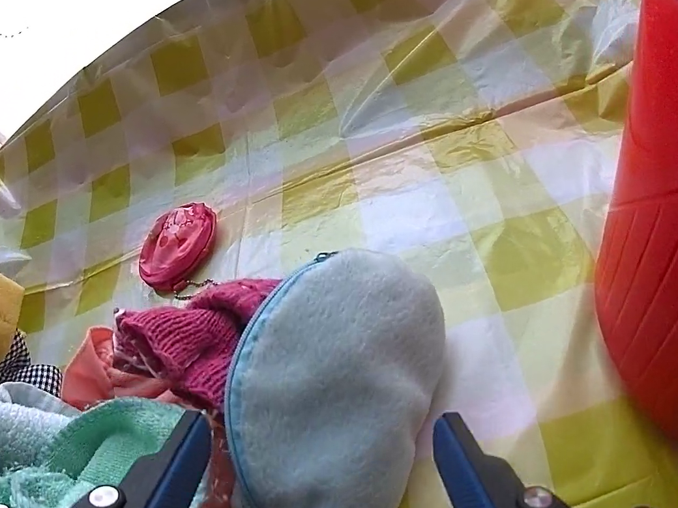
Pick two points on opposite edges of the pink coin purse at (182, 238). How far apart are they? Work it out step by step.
True span ≈ 7.4 cm
Endpoints: (147, 285), (207, 205)
Span in pixels = √((207 - 147)² + (285 - 205)²) = 100 px
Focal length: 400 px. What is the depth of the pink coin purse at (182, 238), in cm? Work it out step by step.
Depth = focal length · true span / span in pixels = 400 · 7.4 / 100 = 29.6 cm
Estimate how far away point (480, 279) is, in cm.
18.4
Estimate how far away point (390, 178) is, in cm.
25.2
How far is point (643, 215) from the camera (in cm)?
8.7
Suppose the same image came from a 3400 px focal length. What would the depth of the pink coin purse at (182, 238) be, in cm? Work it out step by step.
Depth = focal length · true span / span in pixels = 3400 · 7.4 / 100 = 251.6 cm
